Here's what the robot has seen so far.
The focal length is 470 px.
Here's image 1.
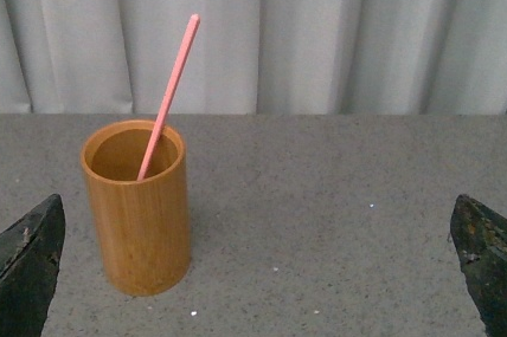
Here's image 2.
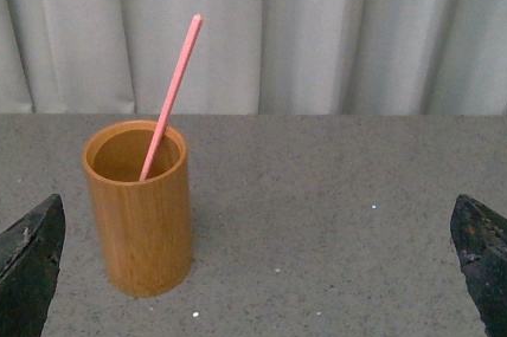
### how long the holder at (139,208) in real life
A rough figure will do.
I'd guess 148 millimeters.

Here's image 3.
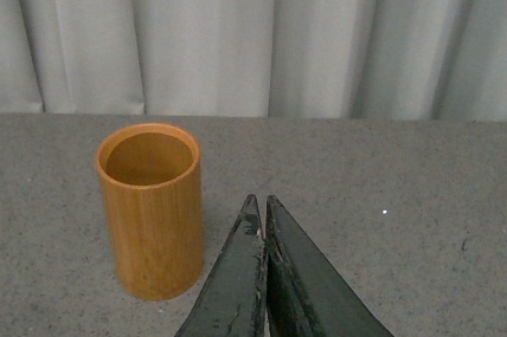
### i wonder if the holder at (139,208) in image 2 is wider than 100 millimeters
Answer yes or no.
no

